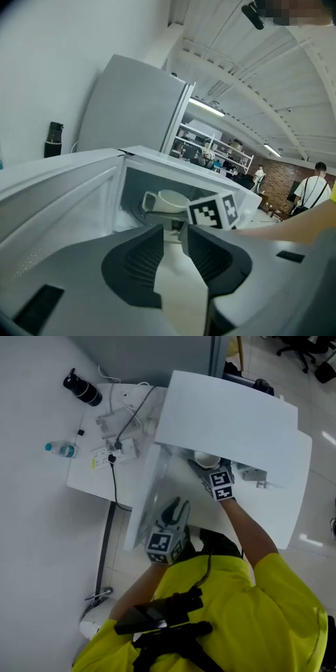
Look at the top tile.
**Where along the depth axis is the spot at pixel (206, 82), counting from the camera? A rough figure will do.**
2.1 meters.

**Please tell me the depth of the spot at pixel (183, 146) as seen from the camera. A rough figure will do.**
2.9 meters.

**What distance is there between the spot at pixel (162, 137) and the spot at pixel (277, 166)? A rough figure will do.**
5.5 meters.

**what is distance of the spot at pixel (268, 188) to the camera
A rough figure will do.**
3.5 meters.

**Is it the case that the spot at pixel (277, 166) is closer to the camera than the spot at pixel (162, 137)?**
No.

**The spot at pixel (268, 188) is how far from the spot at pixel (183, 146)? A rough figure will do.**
4.4 meters.

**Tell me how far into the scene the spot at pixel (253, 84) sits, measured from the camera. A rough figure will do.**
1.4 meters.

